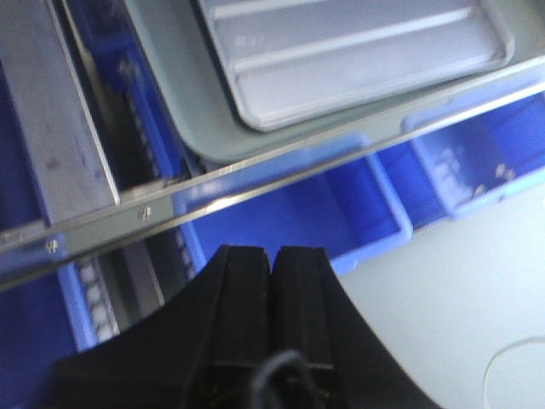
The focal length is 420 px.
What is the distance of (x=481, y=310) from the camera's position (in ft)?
3.39

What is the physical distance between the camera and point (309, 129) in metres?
0.28

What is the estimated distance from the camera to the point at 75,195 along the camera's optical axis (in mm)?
231

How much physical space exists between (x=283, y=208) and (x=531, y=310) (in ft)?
2.27

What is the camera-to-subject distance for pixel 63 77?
9.68 inches

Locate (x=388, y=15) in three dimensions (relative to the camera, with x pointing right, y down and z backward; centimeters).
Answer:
(9.5, -12.8, -31.8)

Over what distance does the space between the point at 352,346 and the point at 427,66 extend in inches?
10.64

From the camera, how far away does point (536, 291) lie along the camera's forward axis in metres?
1.04

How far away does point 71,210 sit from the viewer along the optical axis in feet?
0.76

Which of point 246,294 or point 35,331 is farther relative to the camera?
point 35,331

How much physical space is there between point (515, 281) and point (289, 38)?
1015 millimetres

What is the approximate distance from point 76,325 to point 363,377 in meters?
0.64

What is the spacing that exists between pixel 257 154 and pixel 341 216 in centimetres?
64.2

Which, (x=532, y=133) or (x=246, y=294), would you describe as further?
(x=532, y=133)

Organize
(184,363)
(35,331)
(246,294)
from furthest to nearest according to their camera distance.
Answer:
1. (35,331)
2. (246,294)
3. (184,363)

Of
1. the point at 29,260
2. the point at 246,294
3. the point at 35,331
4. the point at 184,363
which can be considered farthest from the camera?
the point at 35,331

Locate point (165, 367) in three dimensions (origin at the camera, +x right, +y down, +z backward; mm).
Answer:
(-15, 28, -64)

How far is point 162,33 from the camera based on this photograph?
0.29 m

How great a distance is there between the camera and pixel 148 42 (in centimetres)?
27.8

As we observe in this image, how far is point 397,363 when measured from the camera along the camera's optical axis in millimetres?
73

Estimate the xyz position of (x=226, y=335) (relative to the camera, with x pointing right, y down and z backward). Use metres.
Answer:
(-0.007, 0.029, -0.081)

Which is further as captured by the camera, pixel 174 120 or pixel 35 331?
pixel 35 331
